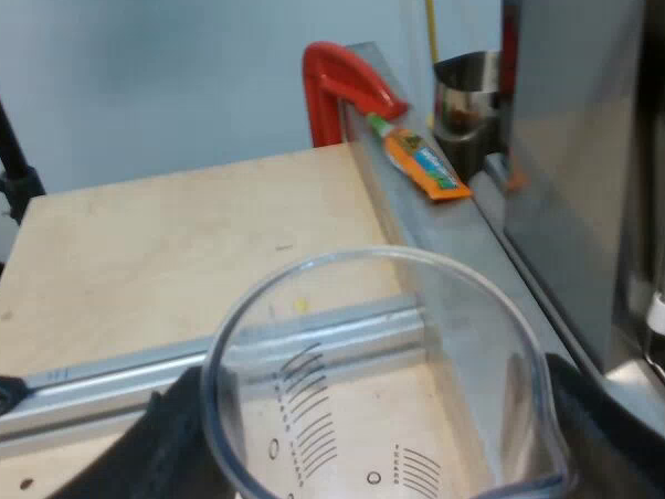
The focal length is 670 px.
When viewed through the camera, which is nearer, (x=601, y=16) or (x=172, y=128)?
(x=601, y=16)

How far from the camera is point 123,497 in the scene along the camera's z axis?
7.9 centimetres

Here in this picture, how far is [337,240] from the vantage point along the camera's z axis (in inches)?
18.86

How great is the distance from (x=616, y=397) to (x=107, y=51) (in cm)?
90.8

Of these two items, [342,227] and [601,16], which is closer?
[601,16]

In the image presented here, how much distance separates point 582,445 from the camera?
8.5 cm

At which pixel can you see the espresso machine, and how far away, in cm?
(568,155), 29.4 cm

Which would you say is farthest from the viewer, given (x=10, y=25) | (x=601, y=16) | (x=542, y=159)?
(x=10, y=25)

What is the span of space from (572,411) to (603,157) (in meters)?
0.193

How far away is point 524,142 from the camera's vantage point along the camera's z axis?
1.126 ft

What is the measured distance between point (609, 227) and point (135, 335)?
290 millimetres

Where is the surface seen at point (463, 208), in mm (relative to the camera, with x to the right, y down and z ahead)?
(79, -25, 402)

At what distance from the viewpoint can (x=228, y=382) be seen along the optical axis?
110 millimetres

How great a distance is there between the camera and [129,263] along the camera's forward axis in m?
0.488

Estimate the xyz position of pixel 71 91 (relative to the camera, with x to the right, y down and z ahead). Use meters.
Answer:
(-0.387, -0.235, 1.017)

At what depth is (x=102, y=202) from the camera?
1.840ft

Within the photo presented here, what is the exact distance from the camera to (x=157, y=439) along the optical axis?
0.300 ft

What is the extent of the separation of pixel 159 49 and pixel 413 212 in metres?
0.718
